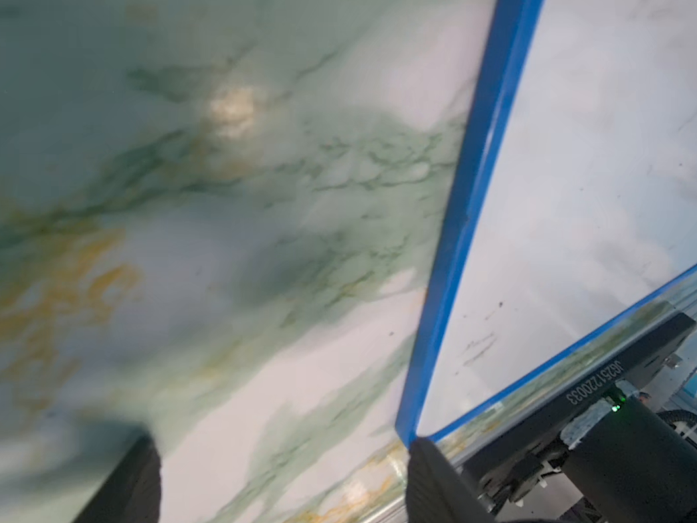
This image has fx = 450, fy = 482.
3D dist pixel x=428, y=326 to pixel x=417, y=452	1.4 inches
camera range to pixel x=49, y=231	2.0 inches
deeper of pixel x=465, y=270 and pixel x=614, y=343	pixel x=614, y=343
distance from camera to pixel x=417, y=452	3.8 inches
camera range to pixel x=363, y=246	3.6 inches
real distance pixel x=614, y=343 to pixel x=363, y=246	10.2 inches
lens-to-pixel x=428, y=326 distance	4.9 inches
